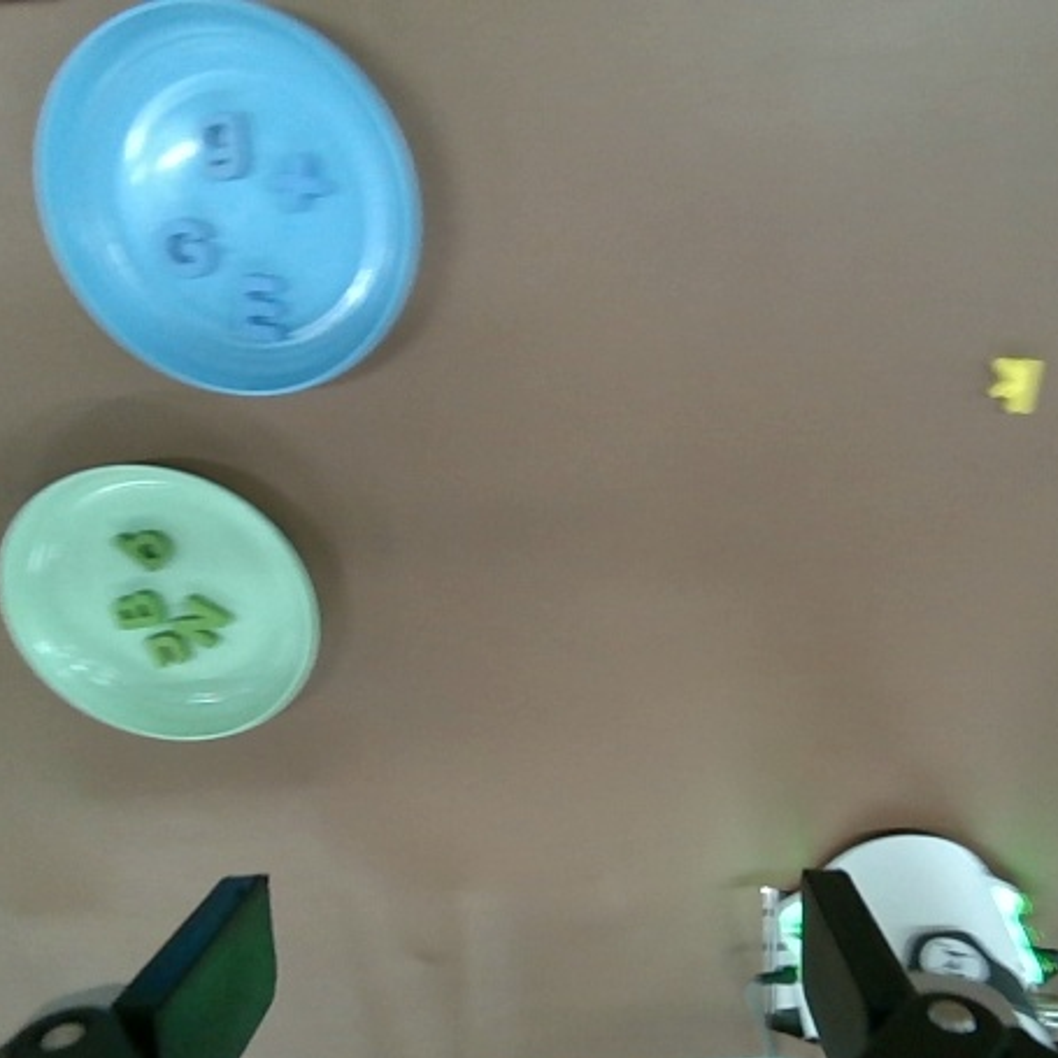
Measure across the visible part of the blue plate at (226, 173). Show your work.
Physical size: about 19.9 cm
Edge pixels: (38, 197), (417, 197)
Apparent size = 417 - 38 = 379 px
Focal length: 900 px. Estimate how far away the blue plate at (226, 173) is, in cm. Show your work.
Depth = focal length * physical size / apparent size = 900 * 19.9 / 379 = 47.3 cm
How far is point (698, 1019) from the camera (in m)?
0.773
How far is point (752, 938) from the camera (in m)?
0.732
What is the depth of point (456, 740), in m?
0.650
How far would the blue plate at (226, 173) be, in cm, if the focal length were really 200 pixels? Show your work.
Depth = focal length * physical size / apparent size = 200 * 19.9 / 379 = 10.5 cm
